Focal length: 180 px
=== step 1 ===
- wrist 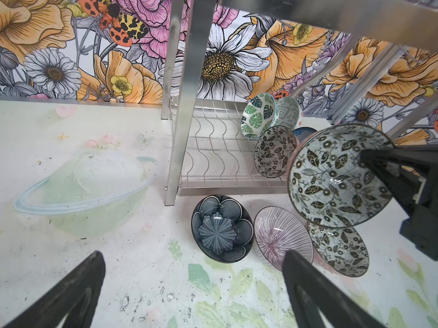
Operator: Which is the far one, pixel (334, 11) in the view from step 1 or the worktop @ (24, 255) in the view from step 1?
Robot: The worktop @ (24, 255) in the view from step 1.
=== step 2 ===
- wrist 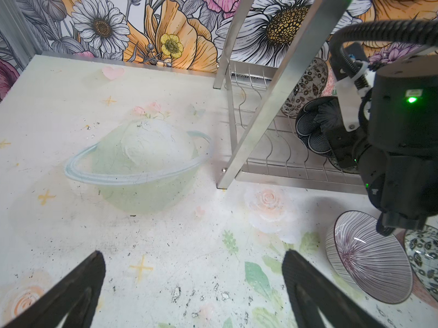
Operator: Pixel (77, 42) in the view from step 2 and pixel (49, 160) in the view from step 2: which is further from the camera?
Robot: The more distant is pixel (77, 42) in the view from step 2.
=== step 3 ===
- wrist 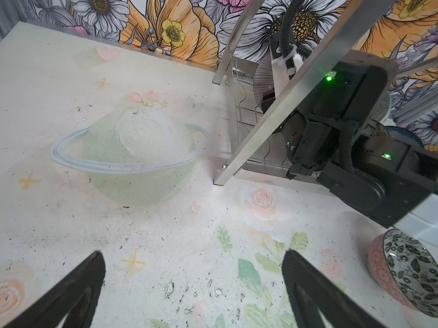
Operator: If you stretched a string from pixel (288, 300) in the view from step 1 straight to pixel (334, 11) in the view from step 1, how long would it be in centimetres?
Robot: That's roughly 39.9 cm.
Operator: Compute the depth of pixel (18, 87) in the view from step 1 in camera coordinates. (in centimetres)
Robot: 43.3 cm, roughly.
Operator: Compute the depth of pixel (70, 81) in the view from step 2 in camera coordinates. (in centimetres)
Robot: Maybe 37.7 cm.
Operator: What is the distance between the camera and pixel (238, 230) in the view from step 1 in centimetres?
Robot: The camera is 37.4 cm from pixel (238, 230) in the view from step 1.
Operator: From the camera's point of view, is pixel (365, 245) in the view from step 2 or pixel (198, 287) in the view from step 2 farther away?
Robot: I'd go with pixel (365, 245) in the view from step 2.
